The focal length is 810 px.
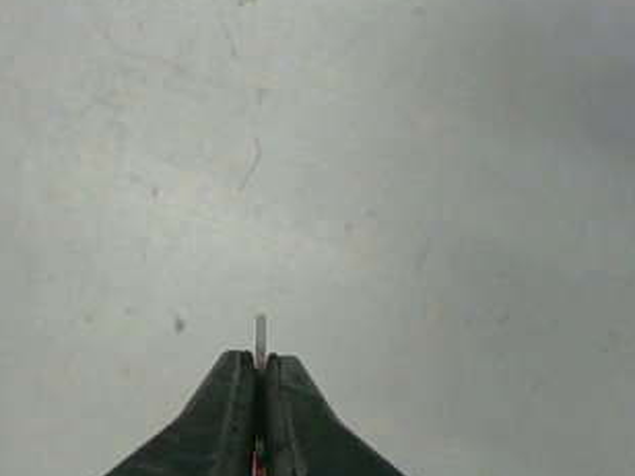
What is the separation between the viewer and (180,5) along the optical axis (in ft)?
0.92

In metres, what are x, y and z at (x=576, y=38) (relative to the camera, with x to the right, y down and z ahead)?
(0.082, -0.063, 0.264)

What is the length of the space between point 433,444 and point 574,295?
0.08 meters

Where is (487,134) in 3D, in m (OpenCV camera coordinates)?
(0.056, -0.034, 0.276)

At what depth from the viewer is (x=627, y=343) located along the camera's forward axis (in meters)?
0.29

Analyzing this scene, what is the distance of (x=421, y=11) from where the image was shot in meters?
0.27

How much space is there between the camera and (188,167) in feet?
0.97

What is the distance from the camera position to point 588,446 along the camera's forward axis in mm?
301

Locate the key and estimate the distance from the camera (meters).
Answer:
(260, 334), 0.309 meters

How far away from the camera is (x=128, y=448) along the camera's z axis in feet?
1.09

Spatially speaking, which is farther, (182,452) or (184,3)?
(184,3)

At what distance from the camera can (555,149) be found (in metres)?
0.27

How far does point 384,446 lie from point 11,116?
0.621 ft

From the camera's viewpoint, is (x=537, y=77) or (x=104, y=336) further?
(x=104, y=336)

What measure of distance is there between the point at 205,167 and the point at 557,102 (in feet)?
0.40

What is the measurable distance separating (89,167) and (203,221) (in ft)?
0.15

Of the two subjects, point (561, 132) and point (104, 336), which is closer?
point (561, 132)

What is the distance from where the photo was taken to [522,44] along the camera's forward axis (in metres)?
0.27
